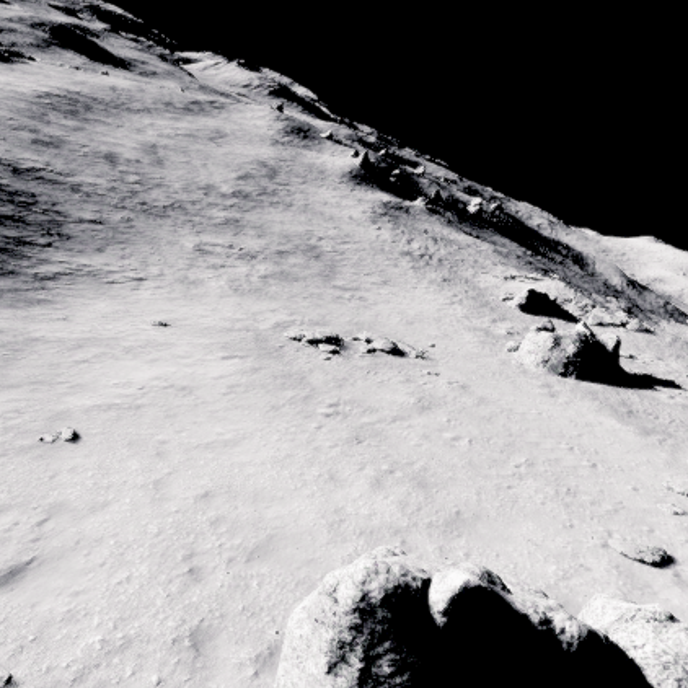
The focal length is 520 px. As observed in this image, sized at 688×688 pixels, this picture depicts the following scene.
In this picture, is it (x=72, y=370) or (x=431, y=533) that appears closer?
(x=431, y=533)

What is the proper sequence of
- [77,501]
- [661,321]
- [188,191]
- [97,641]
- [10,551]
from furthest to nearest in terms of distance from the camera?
[661,321] > [188,191] > [77,501] > [10,551] > [97,641]

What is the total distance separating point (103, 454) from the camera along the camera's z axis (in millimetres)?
11926

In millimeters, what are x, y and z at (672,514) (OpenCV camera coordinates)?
(7972, 4190, 14063)

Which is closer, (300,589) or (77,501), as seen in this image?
(300,589)

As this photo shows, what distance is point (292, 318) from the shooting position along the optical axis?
29.3 m

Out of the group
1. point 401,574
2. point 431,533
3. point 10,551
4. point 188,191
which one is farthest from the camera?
point 188,191

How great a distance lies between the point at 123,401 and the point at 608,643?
12.8 m

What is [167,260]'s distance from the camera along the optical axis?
35.2 m

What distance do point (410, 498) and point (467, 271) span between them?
5118 cm

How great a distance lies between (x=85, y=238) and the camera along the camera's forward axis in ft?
106

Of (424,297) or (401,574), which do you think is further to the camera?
(424,297)

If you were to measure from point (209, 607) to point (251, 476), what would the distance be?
4.19 m

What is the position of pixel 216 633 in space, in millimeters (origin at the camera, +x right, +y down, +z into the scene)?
(-1966, 4381, 7762)

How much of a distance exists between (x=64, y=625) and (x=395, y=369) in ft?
58.0

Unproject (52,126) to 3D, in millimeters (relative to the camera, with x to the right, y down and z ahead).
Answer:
(-35705, -26721, 59629)

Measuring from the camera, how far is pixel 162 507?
34.1ft

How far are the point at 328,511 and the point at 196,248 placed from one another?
3329cm

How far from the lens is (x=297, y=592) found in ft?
29.2

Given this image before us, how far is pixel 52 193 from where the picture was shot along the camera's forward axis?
3761 cm

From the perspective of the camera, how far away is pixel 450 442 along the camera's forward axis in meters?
16.2

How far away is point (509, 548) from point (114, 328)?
56.1 feet

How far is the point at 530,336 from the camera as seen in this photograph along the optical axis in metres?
29.1
